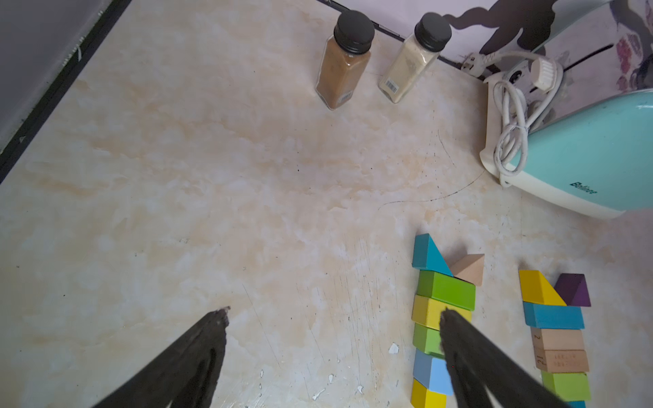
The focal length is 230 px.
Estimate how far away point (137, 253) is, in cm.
23.2
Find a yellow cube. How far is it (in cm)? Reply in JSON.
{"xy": [427, 308], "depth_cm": 26.4}
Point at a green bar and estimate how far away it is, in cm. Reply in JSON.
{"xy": [452, 291], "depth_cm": 27.4}
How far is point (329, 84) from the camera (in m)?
0.295
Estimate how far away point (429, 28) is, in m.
0.261
